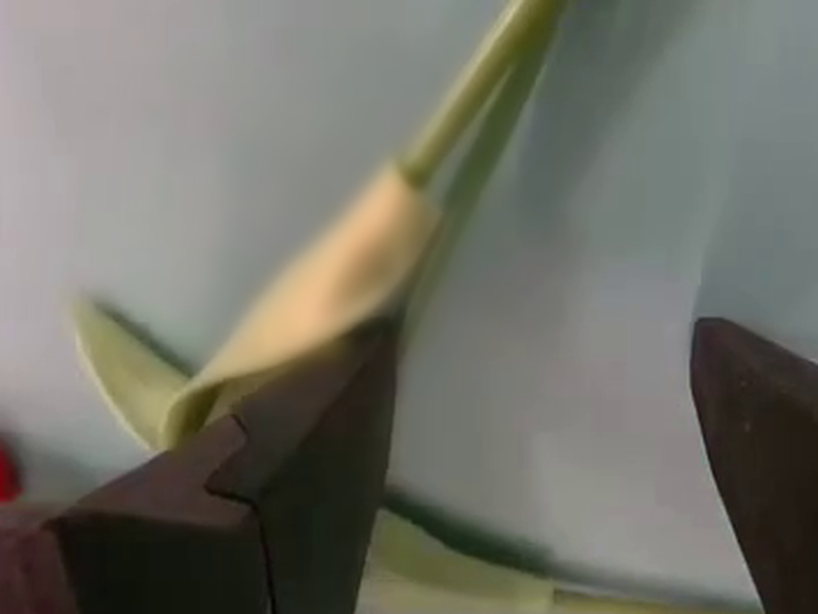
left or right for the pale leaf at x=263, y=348 left
